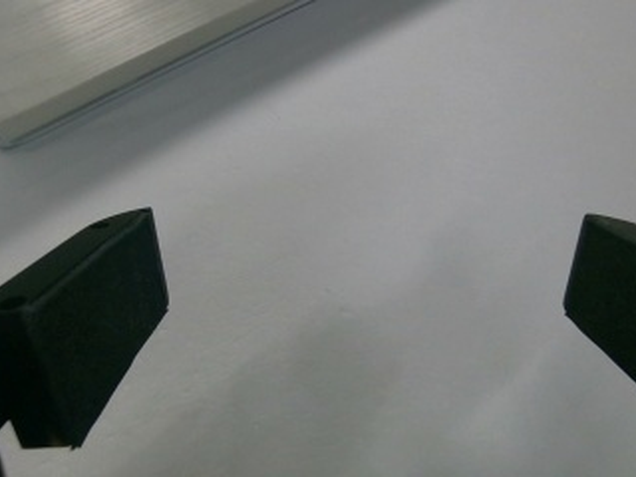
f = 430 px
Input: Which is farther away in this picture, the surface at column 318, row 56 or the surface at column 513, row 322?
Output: The surface at column 318, row 56
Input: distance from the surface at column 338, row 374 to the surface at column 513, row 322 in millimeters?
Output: Roughly 61 mm
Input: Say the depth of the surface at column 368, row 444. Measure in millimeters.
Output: Roughly 125 mm
